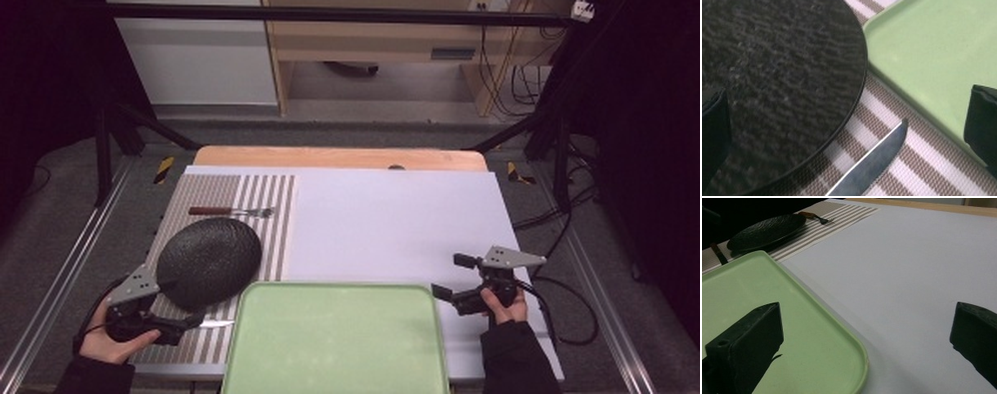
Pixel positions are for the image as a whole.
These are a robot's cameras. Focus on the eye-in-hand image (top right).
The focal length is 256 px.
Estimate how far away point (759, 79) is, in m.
0.181
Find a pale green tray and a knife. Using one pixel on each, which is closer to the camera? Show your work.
Pale green tray: at (971, 40), depth ≈ 21.9 cm
Knife: at (860, 174), depth ≈ 15.6 cm
Depths: 15.6 < 21.9
Closer: knife
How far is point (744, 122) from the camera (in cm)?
16.0
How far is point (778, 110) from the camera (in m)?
0.165
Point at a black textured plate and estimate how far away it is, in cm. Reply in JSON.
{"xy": [719, 51], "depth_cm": 19.4}
